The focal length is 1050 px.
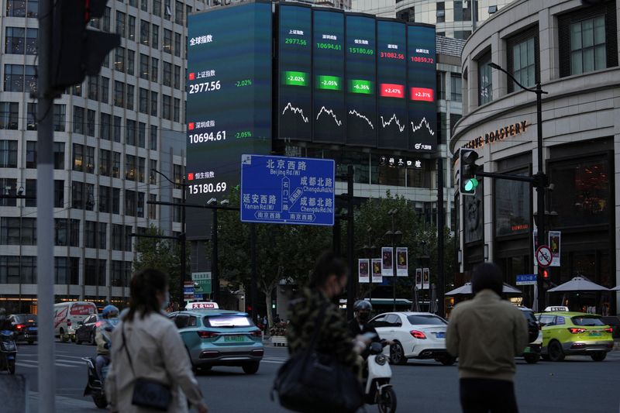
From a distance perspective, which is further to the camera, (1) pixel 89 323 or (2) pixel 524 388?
(1) pixel 89 323

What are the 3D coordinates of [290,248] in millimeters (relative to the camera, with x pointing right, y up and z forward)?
(-1281, -2713, 68375)

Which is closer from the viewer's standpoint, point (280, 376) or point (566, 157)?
point (280, 376)

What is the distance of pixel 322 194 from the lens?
127 feet

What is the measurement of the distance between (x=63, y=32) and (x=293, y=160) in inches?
1225

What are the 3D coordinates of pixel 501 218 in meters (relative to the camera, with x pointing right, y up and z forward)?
(9.12, -0.56, 50.38)

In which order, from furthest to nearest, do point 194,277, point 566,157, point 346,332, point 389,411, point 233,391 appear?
point 194,277
point 566,157
point 233,391
point 389,411
point 346,332

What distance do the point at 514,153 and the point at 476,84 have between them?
6987mm

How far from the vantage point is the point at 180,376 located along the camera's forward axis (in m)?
6.78

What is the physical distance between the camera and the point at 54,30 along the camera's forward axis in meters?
7.27

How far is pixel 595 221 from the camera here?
43906mm

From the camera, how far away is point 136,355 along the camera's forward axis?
6871 mm

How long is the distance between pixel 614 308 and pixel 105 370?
102 feet

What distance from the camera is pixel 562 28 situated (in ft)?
151

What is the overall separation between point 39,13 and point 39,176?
123cm

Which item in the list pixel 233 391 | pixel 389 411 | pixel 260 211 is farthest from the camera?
pixel 260 211

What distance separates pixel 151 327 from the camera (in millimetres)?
6855

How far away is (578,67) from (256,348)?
87.2 ft

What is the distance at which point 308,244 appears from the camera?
68938 mm

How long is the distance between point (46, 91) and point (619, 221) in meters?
37.9

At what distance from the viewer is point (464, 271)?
54969 mm

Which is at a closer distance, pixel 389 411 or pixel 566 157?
pixel 389 411

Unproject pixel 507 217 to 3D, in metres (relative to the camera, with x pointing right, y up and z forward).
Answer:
(9.31, -0.51, 49.78)
